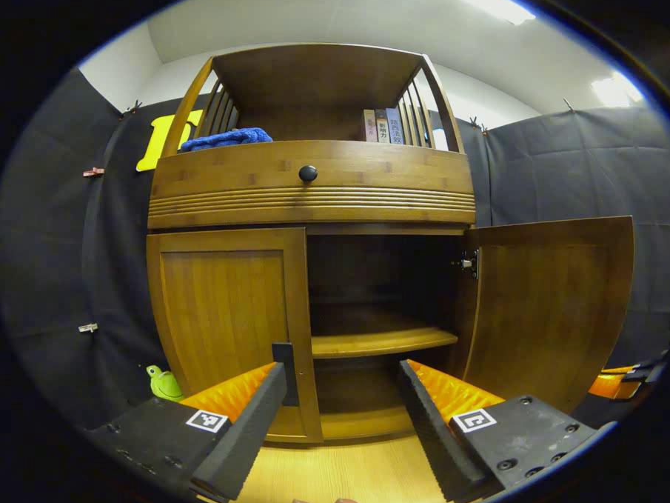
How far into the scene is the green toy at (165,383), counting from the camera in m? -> 0.404
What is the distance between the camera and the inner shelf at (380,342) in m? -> 0.384
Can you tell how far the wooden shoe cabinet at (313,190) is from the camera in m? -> 0.345
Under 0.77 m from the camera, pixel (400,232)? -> yes
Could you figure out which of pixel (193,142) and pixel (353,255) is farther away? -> pixel (353,255)
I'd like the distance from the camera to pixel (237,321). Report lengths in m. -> 0.343
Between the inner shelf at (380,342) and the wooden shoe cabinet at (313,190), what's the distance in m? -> 0.310
